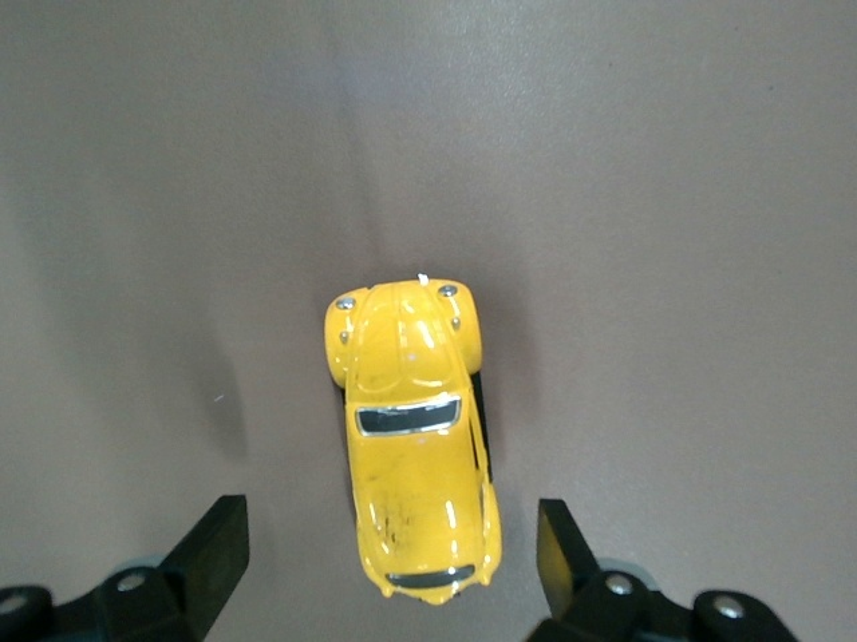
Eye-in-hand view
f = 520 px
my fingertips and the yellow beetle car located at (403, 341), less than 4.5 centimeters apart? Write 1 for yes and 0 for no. 0
